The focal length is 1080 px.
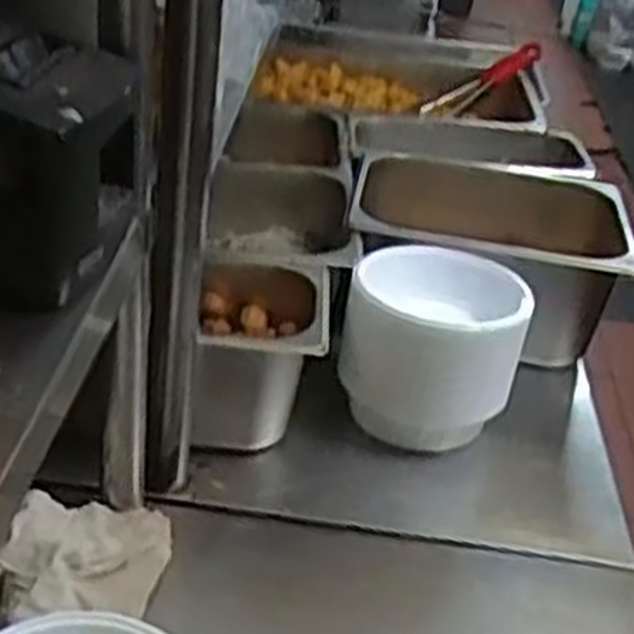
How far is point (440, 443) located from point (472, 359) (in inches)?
4.19

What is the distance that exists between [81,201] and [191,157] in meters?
0.242

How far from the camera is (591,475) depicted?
1091mm

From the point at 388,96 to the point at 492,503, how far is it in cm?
82.7

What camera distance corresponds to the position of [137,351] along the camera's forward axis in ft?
2.687

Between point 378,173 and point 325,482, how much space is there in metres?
0.530

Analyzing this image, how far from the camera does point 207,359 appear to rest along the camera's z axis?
957 mm

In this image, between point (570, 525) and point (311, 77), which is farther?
point (311, 77)

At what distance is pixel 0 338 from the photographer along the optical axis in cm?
60.2

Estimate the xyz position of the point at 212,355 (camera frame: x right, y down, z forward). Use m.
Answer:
(-0.092, 0.034, 0.954)

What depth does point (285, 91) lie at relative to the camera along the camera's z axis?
65.29 inches

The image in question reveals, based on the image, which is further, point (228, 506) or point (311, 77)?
point (311, 77)

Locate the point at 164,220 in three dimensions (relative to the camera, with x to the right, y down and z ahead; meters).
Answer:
(-0.116, -0.073, 0.820)

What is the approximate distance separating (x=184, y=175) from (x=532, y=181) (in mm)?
636

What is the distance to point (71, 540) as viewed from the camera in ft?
2.645

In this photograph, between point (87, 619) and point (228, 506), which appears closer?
point (87, 619)

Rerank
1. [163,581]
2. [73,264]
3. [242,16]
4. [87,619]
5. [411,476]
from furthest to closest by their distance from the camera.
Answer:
1. [242,16]
2. [411,476]
3. [163,581]
4. [87,619]
5. [73,264]

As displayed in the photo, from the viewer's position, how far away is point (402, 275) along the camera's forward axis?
106.6 centimetres

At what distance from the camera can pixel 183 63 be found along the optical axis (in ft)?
2.678

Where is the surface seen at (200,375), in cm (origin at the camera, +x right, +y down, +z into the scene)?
(-10.5, 5.3, 96.5)

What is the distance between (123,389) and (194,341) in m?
0.101

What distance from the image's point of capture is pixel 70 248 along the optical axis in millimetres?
629

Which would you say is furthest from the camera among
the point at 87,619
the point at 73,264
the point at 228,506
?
the point at 228,506
